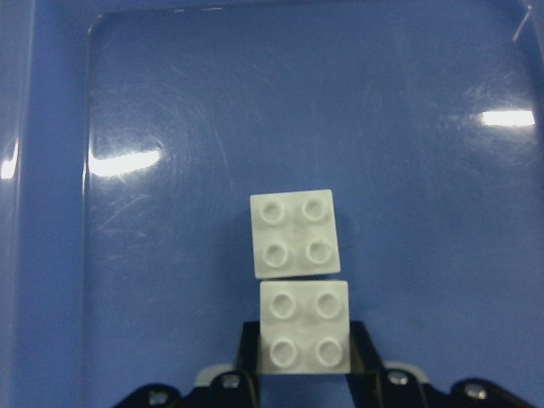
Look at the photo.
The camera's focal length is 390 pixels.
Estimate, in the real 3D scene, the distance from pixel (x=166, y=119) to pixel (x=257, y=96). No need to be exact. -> 4 cm
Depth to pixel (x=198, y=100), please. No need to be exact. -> 18 cm
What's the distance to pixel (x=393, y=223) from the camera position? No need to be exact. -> 17 cm
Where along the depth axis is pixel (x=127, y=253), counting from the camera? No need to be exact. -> 16 cm
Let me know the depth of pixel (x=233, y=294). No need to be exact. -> 16 cm
